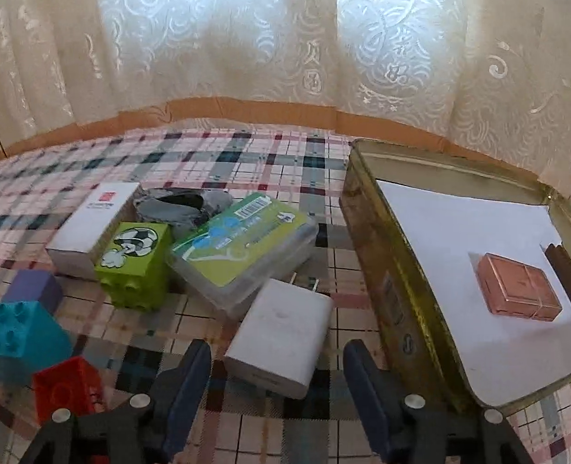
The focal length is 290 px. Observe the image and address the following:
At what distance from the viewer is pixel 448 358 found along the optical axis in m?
0.081

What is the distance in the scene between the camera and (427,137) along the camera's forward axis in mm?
319

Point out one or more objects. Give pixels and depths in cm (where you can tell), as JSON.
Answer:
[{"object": "clear card case", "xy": [243, 249]}, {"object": "white charger", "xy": [280, 335], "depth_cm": 11.3}, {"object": "gold tin", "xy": [398, 286], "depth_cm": 12.3}]

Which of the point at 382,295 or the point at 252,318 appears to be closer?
the point at 252,318

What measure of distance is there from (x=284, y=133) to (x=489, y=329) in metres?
0.284

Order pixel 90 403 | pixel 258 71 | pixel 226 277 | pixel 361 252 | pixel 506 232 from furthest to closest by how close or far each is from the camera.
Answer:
1. pixel 258 71
2. pixel 506 232
3. pixel 361 252
4. pixel 226 277
5. pixel 90 403

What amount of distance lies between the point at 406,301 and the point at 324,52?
275 mm

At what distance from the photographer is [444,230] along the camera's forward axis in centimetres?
19.7

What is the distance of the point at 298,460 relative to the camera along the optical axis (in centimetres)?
8.8

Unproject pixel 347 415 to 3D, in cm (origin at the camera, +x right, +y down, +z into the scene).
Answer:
(2.8, 8.0, 10.5)

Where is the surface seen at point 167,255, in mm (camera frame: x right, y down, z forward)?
(-62, 11, 140)

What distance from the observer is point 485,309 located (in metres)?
0.145

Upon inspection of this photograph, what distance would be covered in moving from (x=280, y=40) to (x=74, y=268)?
0.285m

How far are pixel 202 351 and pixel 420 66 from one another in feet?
1.111

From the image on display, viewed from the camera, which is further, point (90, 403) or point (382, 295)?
point (382, 295)

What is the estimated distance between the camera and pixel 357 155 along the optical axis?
0.185 meters

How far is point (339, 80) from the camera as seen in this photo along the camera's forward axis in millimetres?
296

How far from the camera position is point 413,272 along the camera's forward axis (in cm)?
11.3
